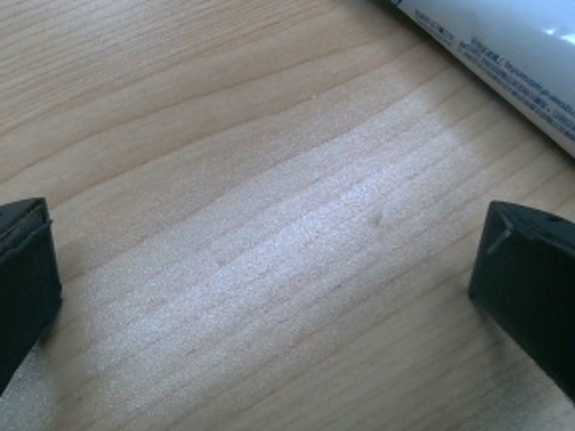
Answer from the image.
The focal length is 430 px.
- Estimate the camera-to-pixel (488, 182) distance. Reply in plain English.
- Close to 119 mm.
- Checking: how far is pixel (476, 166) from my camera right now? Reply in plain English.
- 120 mm from the camera.
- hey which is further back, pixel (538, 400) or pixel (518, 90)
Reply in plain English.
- Looks like pixel (518, 90).
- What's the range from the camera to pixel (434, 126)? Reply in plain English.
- Around 124 mm.
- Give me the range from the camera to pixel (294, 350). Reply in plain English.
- About 95 mm from the camera.
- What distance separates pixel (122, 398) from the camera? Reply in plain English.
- 86 mm or so.
